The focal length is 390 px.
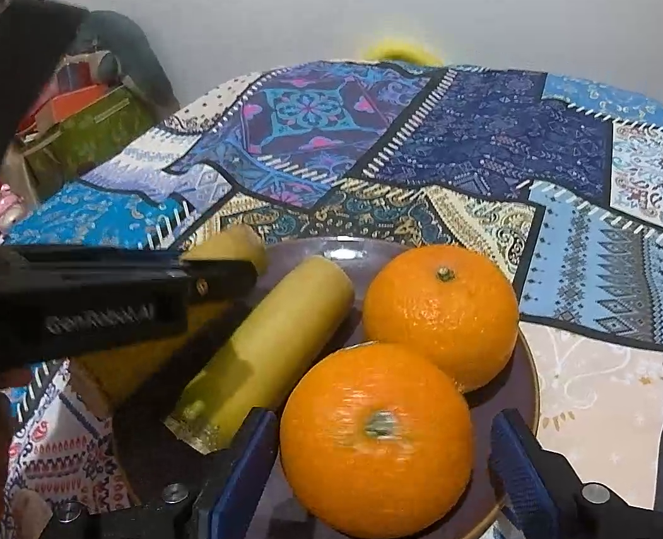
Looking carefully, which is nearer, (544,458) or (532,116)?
(544,458)

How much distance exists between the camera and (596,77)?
2.853 feet

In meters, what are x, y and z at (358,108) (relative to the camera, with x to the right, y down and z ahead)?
(0.025, -0.179, 0.407)

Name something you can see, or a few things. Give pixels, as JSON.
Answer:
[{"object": "dark brown plate", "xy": [520, 400]}]

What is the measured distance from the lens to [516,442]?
81mm

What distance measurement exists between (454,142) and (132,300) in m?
0.32

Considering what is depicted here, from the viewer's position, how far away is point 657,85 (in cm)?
78.0

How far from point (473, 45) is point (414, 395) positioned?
1.18 metres

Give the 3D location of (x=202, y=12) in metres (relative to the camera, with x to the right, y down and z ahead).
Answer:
(-0.483, -0.924, 1.119)

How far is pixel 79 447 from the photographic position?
0.536 ft

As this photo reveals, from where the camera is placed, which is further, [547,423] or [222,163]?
[222,163]

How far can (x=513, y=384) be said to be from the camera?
0.15 meters

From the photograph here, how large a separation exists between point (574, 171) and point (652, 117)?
163 millimetres

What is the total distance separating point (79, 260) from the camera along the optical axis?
15.1 centimetres

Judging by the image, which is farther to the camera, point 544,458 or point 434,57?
point 434,57

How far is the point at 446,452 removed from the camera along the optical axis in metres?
0.10

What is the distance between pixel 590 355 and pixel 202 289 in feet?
0.59

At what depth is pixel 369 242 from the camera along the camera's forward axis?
0.23 m
